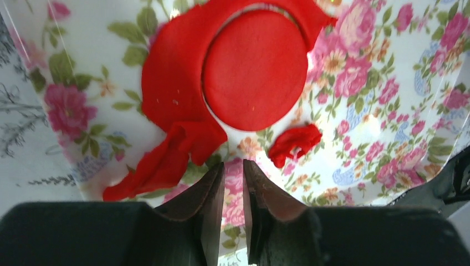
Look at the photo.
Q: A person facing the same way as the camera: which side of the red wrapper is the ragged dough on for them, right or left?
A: Left.
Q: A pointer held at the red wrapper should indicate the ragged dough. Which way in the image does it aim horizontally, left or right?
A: Left.
